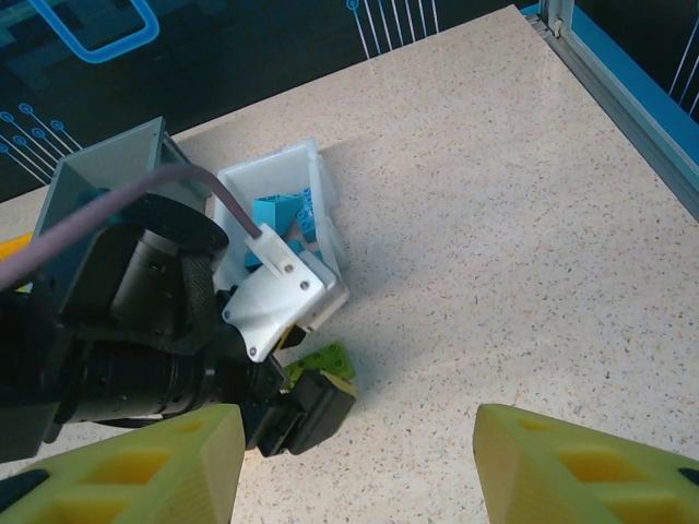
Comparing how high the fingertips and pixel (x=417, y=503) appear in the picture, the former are higher.
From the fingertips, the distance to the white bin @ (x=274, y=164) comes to 0.425 m.
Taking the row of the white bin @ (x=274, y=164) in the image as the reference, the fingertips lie below it.
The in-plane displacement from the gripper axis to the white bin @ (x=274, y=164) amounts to 0.089 m to the left and 0.037 m down.
